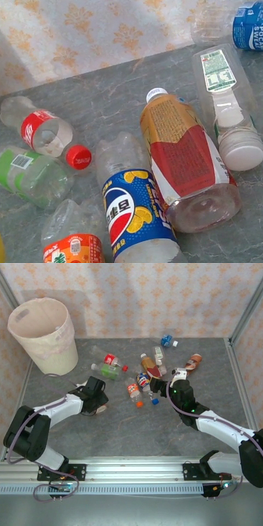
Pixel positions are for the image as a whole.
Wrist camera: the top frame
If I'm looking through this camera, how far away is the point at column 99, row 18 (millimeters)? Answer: 500 mm
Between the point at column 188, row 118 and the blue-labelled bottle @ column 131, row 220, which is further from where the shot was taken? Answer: the point at column 188, row 118
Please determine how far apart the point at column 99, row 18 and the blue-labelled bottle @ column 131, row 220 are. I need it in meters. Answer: 0.39 m
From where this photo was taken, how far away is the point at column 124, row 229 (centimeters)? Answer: 23 cm
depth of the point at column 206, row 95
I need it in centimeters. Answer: 30 cm
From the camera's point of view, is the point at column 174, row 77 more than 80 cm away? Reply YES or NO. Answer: NO
